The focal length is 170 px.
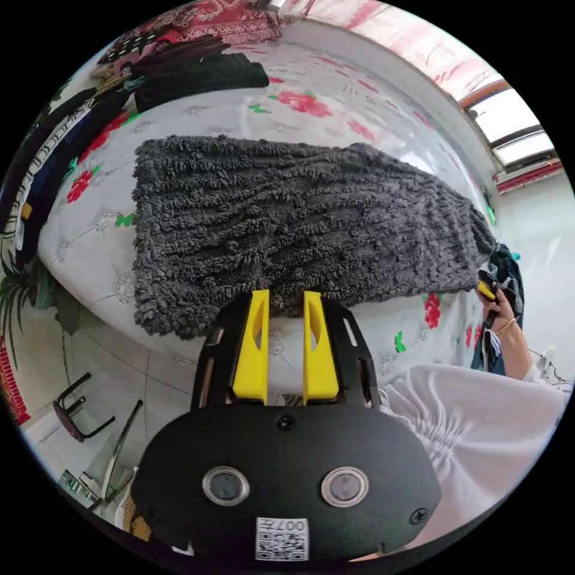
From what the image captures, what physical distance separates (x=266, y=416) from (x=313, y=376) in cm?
2.8

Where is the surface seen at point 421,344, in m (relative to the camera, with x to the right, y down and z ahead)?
(0.270, 0.106, 0.272)

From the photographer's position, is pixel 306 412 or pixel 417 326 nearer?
pixel 306 412

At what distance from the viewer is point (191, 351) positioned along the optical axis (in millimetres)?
178

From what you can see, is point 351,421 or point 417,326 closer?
point 351,421

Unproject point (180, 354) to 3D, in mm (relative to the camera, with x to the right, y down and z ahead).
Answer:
(-137, 78, 177)

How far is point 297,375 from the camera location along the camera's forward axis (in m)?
0.209

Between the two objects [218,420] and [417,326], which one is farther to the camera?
[417,326]

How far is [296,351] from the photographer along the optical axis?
8.11 inches

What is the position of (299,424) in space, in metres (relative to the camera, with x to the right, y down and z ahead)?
(0.003, 0.044, 0.046)

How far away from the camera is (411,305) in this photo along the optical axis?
0.268 metres

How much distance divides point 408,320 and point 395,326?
4.2cm

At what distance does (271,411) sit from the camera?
0.165ft

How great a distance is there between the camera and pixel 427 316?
0.928 feet

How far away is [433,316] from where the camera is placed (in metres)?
0.291

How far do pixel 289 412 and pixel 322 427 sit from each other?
0.013 m

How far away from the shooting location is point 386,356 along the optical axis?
24.1 centimetres

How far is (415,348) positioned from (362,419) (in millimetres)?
316

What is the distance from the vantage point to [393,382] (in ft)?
0.808

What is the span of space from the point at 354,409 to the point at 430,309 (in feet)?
1.211
